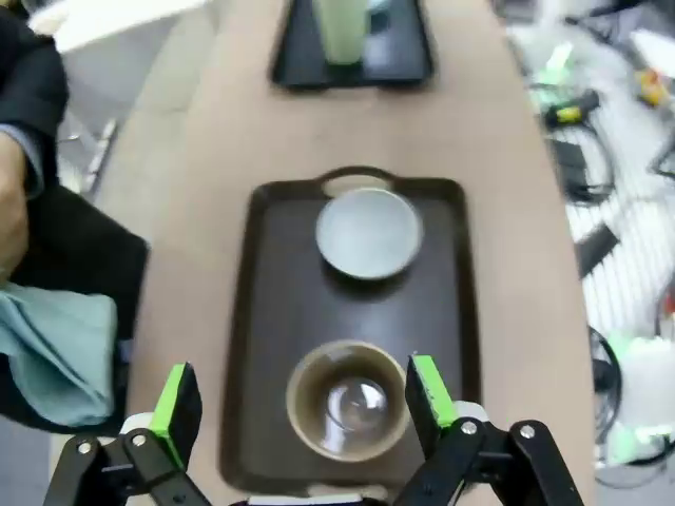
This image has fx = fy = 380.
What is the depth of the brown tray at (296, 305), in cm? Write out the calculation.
Actual size ~ 28.7 cm
Edge pixels: (232, 326), (477, 336)
Size in the image = sqrt((477 - 232)**2 + (336 - 326)**2) = 245 px
Depth = focal length * actual size / size in the image = 380 * 28.7 / 245 = 44.5 cm
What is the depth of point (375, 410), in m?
0.402
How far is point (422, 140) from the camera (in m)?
0.542
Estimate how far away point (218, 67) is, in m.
0.667
